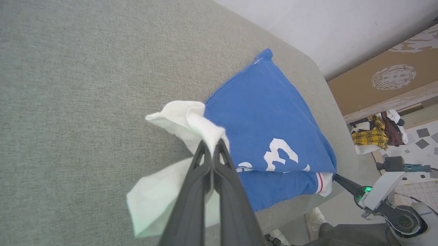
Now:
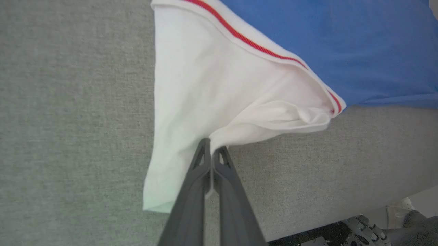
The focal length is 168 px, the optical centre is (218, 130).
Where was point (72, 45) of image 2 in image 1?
out of view
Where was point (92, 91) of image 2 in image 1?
out of view
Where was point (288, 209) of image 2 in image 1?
out of view
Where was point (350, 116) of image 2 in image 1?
hidden
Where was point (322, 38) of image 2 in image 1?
hidden
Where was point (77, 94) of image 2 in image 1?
out of view
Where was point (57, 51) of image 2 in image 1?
out of view
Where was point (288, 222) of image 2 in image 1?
out of view
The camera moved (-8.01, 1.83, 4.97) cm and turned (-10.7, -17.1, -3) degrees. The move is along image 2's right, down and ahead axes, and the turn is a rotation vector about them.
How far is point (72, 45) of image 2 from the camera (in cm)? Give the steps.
Match in image 1: out of view, so can't triangulate
Estimated depth ≈ 9.7 cm
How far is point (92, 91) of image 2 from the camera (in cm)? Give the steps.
Match in image 1: out of view, so can't triangulate
Estimated depth ≈ 9.9 cm
